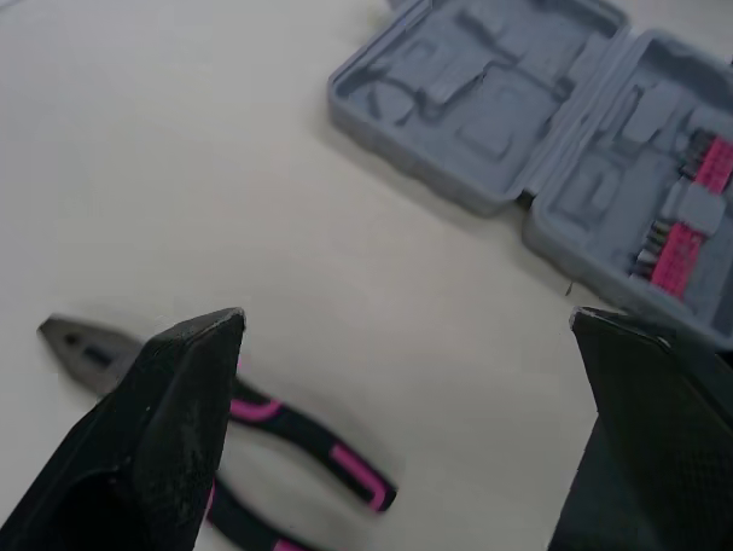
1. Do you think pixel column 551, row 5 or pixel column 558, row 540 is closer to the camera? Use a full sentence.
Of pixel column 551, row 5 and pixel column 558, row 540, nearest the camera position is pixel column 558, row 540.
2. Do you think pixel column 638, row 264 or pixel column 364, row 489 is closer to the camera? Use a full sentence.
Of pixel column 638, row 264 and pixel column 364, row 489, nearest the camera position is pixel column 364, row 489.
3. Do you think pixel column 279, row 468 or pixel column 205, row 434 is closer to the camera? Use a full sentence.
Of pixel column 279, row 468 and pixel column 205, row 434, nearest the camera position is pixel column 205, row 434.
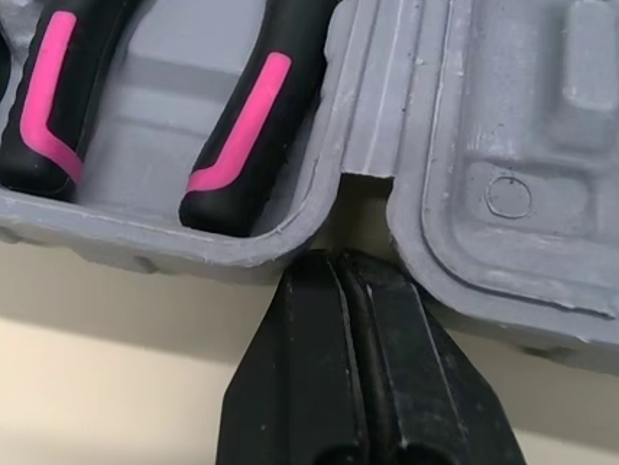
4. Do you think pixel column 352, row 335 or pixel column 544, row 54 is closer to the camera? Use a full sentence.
Of pixel column 352, row 335 and pixel column 544, row 54, nearest the camera position is pixel column 352, row 335.
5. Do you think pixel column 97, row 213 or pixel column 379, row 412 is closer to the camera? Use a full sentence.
Of pixel column 97, row 213 and pixel column 379, row 412, nearest the camera position is pixel column 379, row 412.
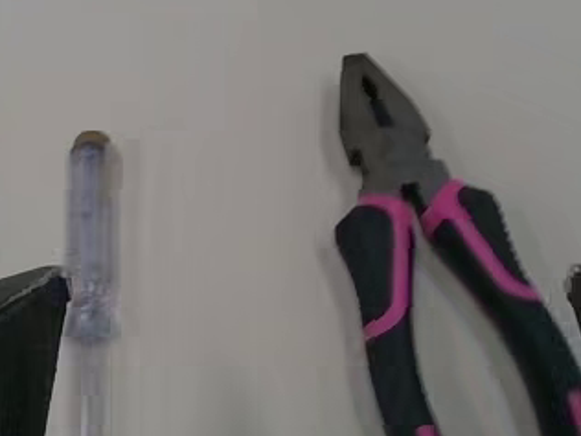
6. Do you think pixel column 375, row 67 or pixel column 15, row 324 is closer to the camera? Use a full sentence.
Of pixel column 375, row 67 and pixel column 15, row 324, nearest the camera position is pixel column 15, row 324.
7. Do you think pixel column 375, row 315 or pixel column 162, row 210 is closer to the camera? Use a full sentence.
Of pixel column 375, row 315 and pixel column 162, row 210, nearest the camera position is pixel column 375, row 315.
